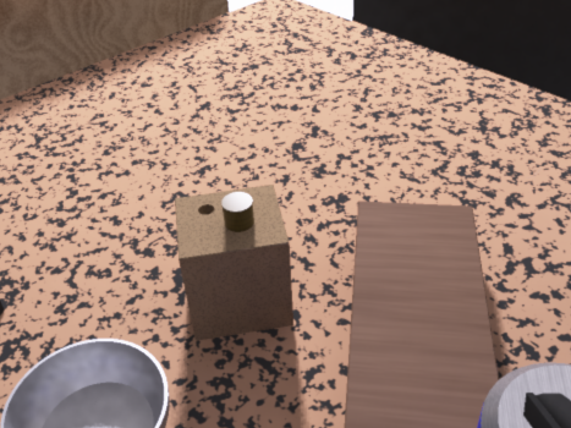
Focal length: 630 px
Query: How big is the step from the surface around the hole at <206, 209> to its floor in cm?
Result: 0.7 cm
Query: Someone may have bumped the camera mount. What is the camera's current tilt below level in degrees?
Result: 40°
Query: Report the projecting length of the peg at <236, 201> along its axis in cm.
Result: 1.5 cm
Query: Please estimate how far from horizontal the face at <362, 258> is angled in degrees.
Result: 1°
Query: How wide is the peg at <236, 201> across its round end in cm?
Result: 1.7 cm
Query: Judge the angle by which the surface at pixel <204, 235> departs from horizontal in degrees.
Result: 0°
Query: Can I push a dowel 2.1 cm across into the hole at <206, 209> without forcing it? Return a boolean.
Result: false
